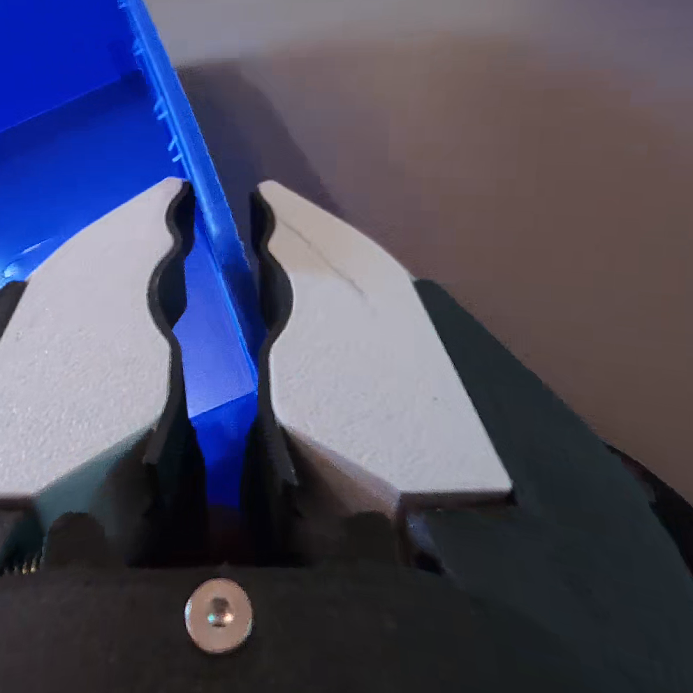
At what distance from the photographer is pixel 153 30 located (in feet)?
0.492

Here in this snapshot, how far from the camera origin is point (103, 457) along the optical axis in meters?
0.066

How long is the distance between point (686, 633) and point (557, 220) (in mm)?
168

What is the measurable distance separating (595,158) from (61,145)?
0.856ft

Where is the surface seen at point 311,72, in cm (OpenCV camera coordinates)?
(-1.8, -14.6, 28.0)

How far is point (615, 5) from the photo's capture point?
265 mm

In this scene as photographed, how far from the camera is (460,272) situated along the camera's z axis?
207 millimetres

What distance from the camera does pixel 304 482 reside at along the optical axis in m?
0.076

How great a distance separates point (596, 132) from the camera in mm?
229

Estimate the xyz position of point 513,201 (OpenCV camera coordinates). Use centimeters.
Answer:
(6.0, -5.6, 21.9)

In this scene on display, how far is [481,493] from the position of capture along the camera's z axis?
0.072 m

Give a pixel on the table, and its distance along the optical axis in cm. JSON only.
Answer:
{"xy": [535, 102], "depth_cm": 24.2}

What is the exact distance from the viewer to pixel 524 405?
0.271 feet

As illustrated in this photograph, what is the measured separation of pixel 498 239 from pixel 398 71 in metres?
0.114
